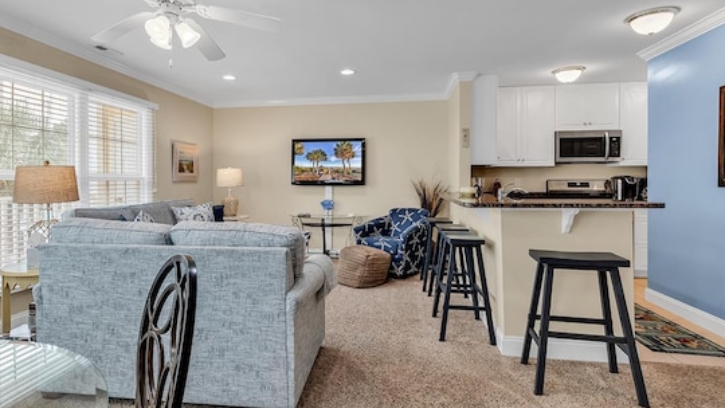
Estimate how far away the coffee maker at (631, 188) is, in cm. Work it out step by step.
Edges: (611, 188), (647, 188)
Actual span ≈ 39.0 cm
Span in the image = 647 - 611 = 36 px
Focal length ≈ 410 px
Depth = focal length × actual span / span in the image = 410 × 39.0 / 36 = 444.2 cm
